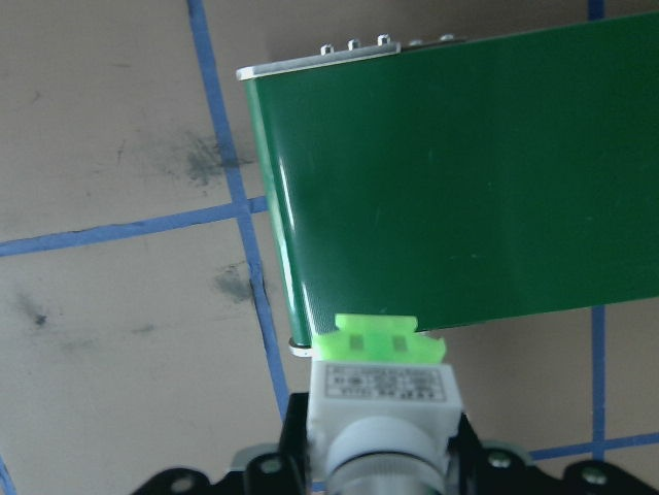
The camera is 0.322 meters above the work surface.
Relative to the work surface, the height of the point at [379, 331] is 0.190 meters.
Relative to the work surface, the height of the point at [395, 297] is 0.070 meters.
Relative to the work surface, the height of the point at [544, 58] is 0.067 meters.
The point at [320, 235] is 0.069 meters above the work surface.
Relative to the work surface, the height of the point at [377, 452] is 0.234 meters.
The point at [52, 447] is 0.000 meters above the work surface.
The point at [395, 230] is 0.069 meters above the work surface.
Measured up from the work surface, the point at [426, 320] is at 0.071 meters.
